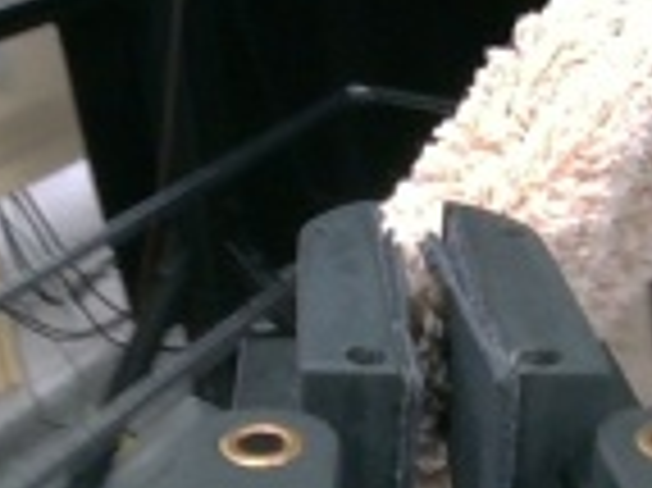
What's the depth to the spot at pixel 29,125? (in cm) 151.5
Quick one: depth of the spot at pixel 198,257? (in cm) 140.3
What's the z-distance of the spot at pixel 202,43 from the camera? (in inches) 49.9
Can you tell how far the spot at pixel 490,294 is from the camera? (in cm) 9.2
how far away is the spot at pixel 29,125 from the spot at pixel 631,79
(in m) 1.456
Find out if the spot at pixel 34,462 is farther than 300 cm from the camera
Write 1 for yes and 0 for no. 0
